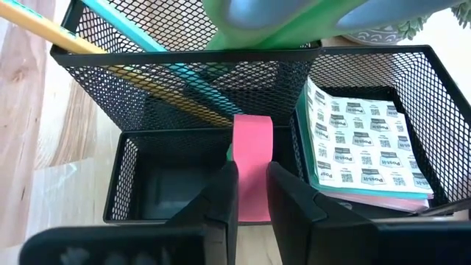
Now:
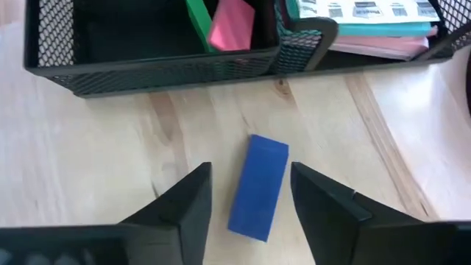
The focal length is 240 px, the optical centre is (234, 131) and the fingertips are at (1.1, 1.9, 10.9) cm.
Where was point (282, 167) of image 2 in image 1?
out of view
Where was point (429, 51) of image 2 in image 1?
[432, 211]
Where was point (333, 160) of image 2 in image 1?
out of view
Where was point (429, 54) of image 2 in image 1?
[432, 213]
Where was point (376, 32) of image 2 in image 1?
[382, 195]
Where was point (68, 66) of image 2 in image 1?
[127, 220]
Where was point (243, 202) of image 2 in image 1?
out of view
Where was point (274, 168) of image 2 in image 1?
out of view
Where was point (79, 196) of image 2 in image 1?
out of view
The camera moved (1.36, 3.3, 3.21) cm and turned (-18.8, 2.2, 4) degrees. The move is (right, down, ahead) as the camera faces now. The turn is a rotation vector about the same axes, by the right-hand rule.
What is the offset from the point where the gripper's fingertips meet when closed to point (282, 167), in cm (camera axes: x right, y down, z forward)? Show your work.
In image 1: out of view, so can't triangulate
Depth ≈ 11.9 cm
Right of the camera = (x − centre x) × depth ÷ focal length = (282 − 234) × 11.9 ÷ 240 = 2.4 cm
Down from the camera = (y − centre y) × depth ÷ focal length = (167 − 131) × 11.9 ÷ 240 = 1.8 cm
Offset = (right, down, depth) − fingertips = (2.4, 1.8, 11.9) − (1.1, 1.9, 10.9) = (1.3, -0.1, 1.0) cm
Between the fingers? maybe
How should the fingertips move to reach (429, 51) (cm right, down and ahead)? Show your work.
In image 1: (432, 211)
Lens distortion: small
With the camera's turn undone = (432, 211) rotated by (18.8, -2.2, -4) degrees = (411, 116)
Disparity in y = 116 − 51 = 65 px
Pixels from centre = 116 − 131 = -15 px
Depth = (focal length × move down − pixels from centre × move ahead) ÷ disparity = (240 × 3.3 − (-15) × 3.21) ÷ 65 = (792 − (-48.15)) ÷ 65 = 840.15 ÷ 65 = 12.9 cm
Right of the camera ≈ 10.7 cm
Down from the camera ≈ -4.4 cm
Offset = (right, down, depth) − fingertips = (10.7, -4.4, 12.9) − (1.1, 1.9, 10.9) = (9.6, -6.3, 2.0) cm
Between the fingers? no
